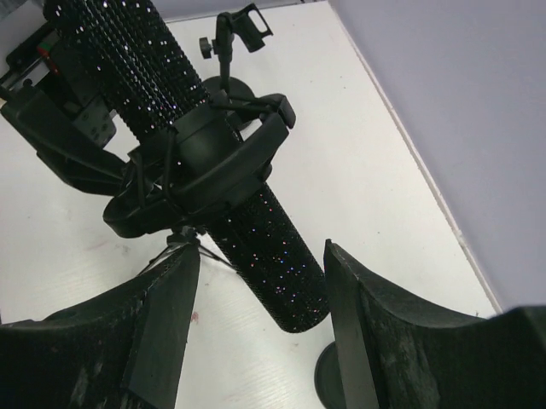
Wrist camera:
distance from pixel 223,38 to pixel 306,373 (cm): 49
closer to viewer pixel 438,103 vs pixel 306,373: pixel 306,373
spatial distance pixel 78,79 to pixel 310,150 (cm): 44
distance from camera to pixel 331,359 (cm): 49
